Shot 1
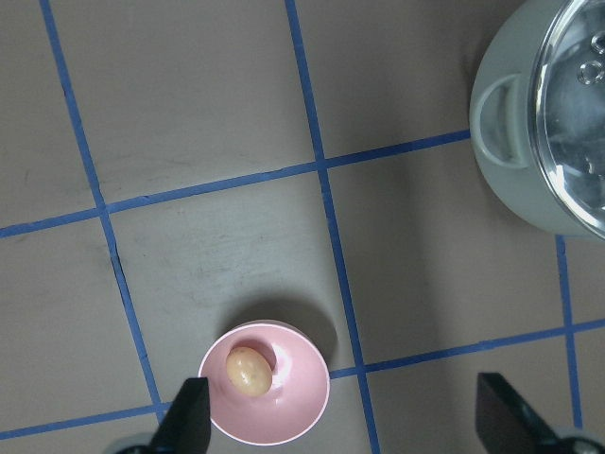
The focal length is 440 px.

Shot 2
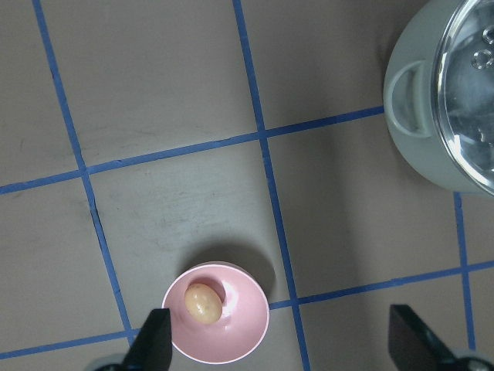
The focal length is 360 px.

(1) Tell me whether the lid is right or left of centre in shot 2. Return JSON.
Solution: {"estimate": "right"}
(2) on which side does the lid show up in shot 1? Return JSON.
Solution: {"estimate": "right"}
